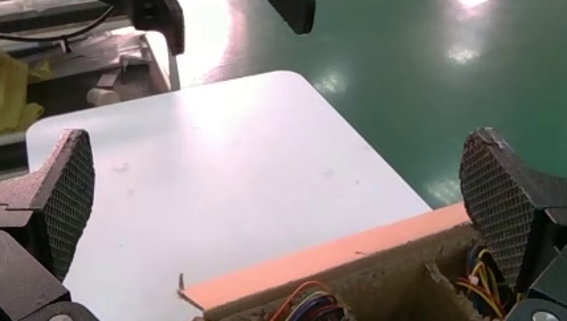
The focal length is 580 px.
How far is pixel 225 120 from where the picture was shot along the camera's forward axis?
1.11m

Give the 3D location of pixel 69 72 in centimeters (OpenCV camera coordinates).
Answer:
(-65.3, -26.7, 169.9)

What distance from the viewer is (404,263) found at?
49.6 centimetres

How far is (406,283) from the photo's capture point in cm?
50.2

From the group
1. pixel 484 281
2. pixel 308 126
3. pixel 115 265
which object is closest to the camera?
pixel 484 281

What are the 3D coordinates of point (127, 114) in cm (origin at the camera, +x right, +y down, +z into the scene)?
(-30.8, -9.0, 111.7)

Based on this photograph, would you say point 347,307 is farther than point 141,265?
No

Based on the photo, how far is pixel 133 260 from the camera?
81.4cm

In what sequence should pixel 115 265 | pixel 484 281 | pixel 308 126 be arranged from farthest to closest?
pixel 308 126, pixel 115 265, pixel 484 281

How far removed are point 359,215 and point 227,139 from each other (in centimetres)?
29.0

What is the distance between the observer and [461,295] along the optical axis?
1.561 ft

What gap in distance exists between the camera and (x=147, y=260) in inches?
32.15

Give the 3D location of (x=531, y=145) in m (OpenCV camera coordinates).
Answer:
(0.939, -0.062, 2.276)

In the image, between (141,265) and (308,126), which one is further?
(308,126)

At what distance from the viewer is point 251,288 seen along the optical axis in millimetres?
475

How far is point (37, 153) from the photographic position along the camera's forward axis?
1018 mm

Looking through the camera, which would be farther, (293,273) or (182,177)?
(182,177)

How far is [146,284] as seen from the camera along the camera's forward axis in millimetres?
780

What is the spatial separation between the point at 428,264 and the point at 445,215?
6.6 cm

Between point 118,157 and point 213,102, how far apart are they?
240 millimetres

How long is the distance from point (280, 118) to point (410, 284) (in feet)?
2.13

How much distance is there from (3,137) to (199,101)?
23.72 inches

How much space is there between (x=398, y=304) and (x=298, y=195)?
1.456 ft
